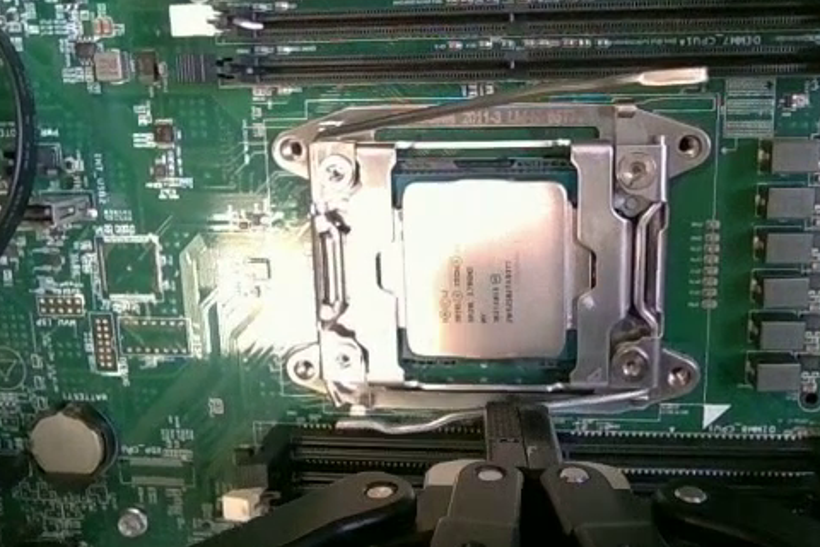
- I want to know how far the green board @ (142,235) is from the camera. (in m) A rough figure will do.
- 0.17 metres, roughly.
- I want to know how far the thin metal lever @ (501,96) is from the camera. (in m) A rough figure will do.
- 0.15 metres, roughly.
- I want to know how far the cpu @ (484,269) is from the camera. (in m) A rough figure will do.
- 0.16 metres, roughly.
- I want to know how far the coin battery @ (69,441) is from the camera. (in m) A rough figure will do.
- 0.18 metres, roughly.
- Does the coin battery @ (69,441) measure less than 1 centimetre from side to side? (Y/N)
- N
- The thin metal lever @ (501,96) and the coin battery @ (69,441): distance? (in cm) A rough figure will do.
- Somewhere around 15 centimetres.
